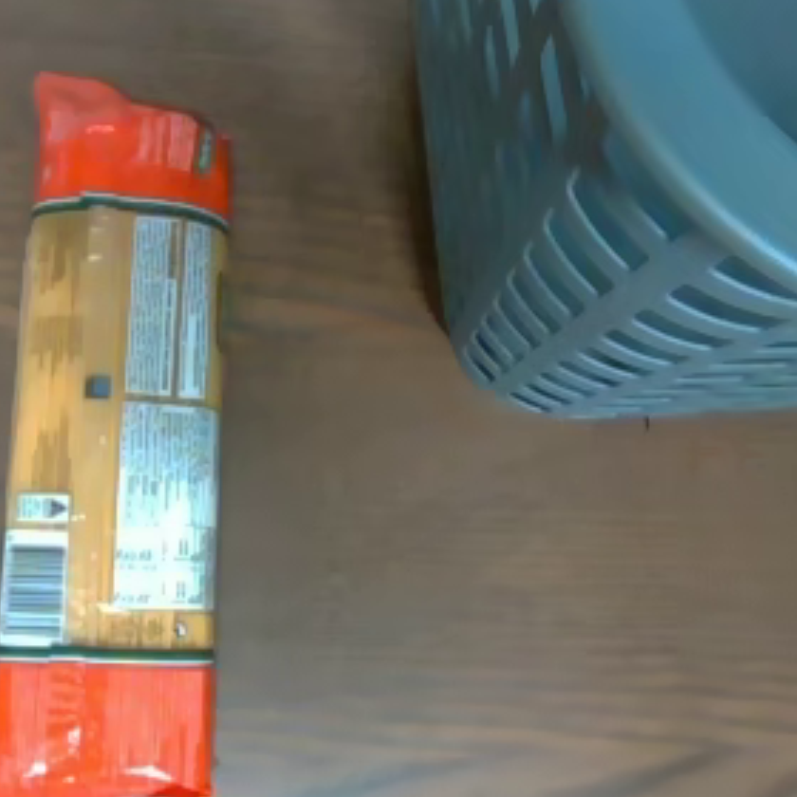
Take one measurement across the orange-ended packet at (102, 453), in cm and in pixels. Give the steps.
Actual size ≈ 7.9 cm
Edges: (13, 447), (215, 462)
Size in pixels = √((215 − 13)² + (462 − 447)²) = 203 px
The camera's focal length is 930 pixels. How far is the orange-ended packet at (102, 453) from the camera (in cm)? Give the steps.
Depth = focal length × actual size / size in pixels = 930 × 7.9 / 203 = 36.2 cm
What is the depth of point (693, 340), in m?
0.232
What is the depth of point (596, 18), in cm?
14.1
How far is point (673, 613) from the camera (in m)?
0.407
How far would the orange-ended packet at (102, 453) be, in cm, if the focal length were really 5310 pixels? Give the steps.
Depth = focal length × actual size / size in pixels = 5310 × 7.9 / 203 = 206.6 cm
